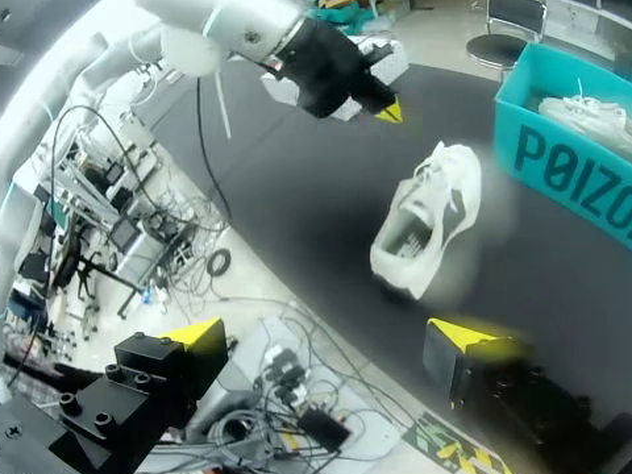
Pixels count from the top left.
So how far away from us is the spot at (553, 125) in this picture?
25.6 cm
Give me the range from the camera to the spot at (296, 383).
101.7 cm
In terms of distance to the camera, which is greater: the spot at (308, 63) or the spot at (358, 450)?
The spot at (358, 450)
